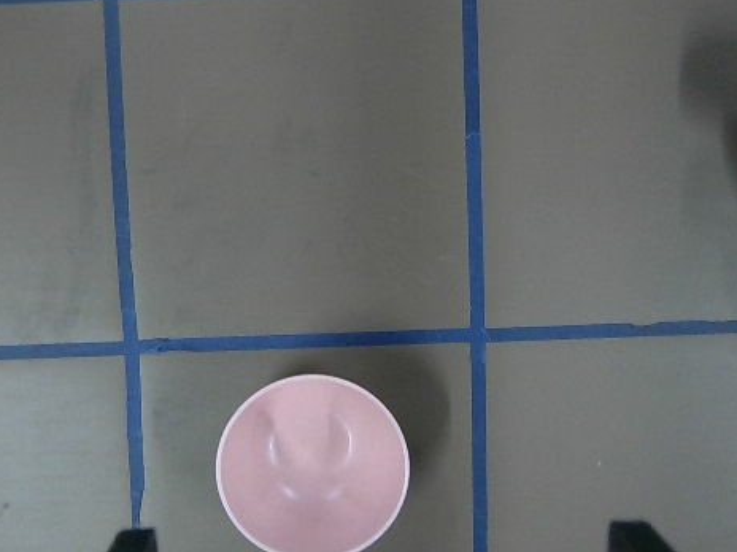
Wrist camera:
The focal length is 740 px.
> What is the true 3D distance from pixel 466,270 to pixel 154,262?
In the real scene, pixel 466,270 and pixel 154,262 are separated by 20.9 centimetres, point to point.
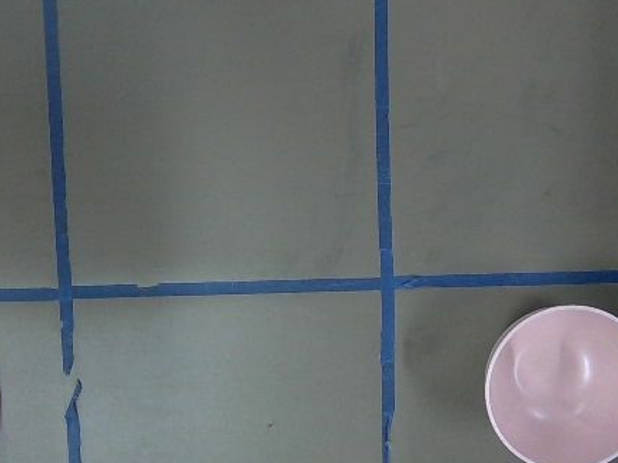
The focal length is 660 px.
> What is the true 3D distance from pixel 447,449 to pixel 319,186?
In the real scene, pixel 447,449 and pixel 319,186 are separated by 22.7 centimetres, point to point.
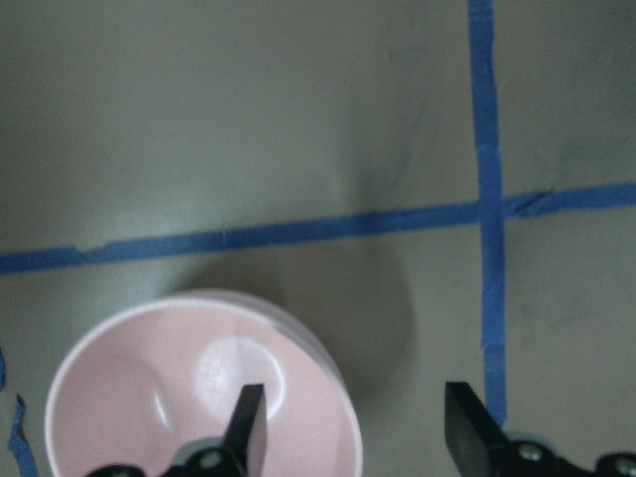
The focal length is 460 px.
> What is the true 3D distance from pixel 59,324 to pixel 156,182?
In the real scene, pixel 59,324 and pixel 156,182 are separated by 8.8 centimetres, point to point.
